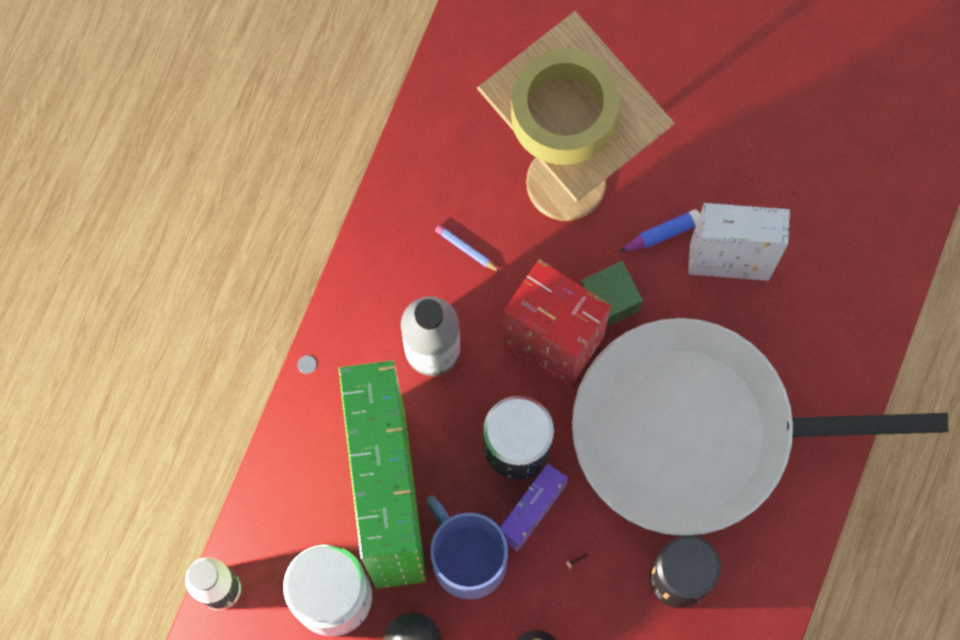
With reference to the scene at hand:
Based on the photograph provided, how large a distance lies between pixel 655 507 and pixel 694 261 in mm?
274

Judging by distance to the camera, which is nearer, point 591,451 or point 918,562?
point 591,451

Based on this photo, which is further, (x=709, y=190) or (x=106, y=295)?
(x=106, y=295)

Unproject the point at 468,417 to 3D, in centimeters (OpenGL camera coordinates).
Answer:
(-1.3, -10.8, -236.9)

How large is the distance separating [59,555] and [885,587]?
1.175 metres

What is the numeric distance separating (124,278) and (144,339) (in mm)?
97

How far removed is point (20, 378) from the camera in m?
3.092

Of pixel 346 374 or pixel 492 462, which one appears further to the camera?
pixel 492 462

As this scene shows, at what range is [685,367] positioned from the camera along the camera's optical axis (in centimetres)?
237.7

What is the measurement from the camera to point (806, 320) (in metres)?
2.392

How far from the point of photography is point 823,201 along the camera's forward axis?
242.3 centimetres

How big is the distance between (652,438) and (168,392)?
97.1 centimetres

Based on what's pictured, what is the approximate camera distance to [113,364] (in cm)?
309.6

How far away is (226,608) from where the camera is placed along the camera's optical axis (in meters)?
2.321

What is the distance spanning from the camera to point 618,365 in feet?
7.764

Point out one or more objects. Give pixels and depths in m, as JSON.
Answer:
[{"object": "jar", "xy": [328, 590], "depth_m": 2.193}, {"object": "box", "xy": [382, 474], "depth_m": 2.065}]

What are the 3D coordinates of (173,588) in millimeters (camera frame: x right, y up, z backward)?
(-435, -381, -3023)

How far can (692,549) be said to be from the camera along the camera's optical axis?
221.3 centimetres
